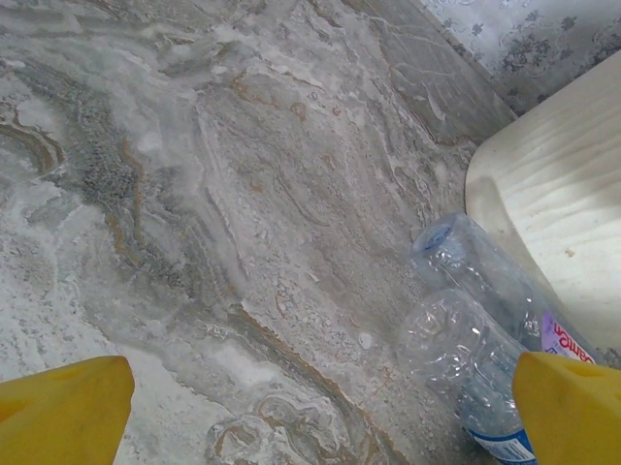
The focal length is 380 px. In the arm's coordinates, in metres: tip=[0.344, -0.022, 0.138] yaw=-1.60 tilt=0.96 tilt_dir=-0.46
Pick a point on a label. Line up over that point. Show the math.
Label: pixel (511, 449)
Spot straight below the gripper: (197, 382)
Error right in the picture: about 0.178 m
Error up in the picture: about -0.036 m
Picture right, in the arm's axes = (cos(yaw), sin(yaw)) = (cos(-1.60), sin(-1.60)) = (-0.029, -1.000)
Picture up, in the arm's axes = (-sin(yaw), cos(yaw)) = (1.000, -0.029)
Move = error right * picture right + error up * picture up = 0.178 * (-0.029, -1.000) + (-0.036) * (1.000, -0.029) = (-0.041, -0.177) m
Target = tip + move = (0.344, -0.022) + (-0.041, -0.177) = (0.303, -0.199) m
Distance to move = sqrt((-0.041)^2 + (-0.177)^2) = 0.182 m
Lined up before the move (within 0.02 m)? 0.182 >= 0.02, so no
